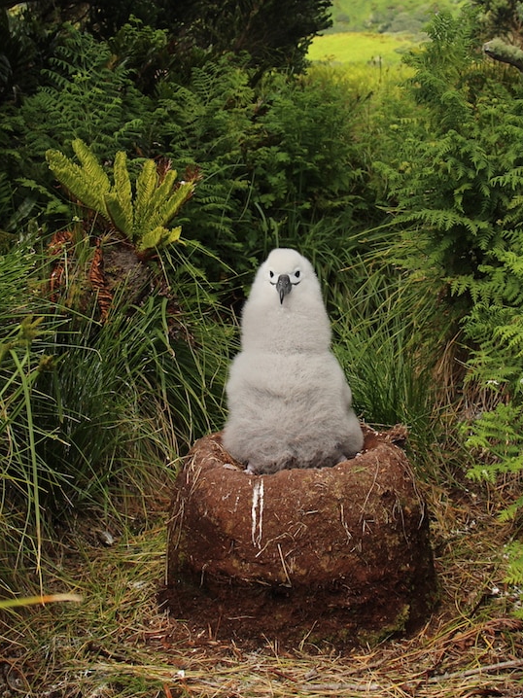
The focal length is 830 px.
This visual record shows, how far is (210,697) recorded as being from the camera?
9.69ft

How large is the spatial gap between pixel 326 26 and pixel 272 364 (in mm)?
6178

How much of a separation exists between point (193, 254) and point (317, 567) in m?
2.68

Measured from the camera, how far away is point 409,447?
446cm

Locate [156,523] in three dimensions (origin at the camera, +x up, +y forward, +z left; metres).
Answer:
(-0.89, 4.28, 0.54)

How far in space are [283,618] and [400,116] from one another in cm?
344

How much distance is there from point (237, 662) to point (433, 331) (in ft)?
8.28

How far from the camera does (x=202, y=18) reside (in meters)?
7.68

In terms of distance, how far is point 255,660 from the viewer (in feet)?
10.4

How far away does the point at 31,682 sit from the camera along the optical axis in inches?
122

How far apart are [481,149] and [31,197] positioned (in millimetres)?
2721

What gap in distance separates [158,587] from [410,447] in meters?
1.57

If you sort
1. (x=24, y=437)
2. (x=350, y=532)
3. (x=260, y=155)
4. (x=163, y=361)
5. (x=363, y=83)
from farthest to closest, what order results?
(x=363, y=83) > (x=260, y=155) > (x=163, y=361) > (x=24, y=437) > (x=350, y=532)

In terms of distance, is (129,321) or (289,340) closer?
(289,340)

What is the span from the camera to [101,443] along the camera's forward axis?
13.6 feet

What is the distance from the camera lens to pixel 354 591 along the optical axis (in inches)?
125

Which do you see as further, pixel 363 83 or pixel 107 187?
pixel 363 83

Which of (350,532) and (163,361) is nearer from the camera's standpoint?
(350,532)

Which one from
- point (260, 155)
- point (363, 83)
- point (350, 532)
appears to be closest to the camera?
point (350, 532)

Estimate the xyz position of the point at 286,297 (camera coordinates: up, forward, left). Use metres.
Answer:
(0.20, 3.30, -0.10)

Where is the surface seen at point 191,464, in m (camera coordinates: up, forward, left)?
(-0.48, 3.47, 0.29)

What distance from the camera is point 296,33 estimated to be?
8189mm

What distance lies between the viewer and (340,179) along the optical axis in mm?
5978
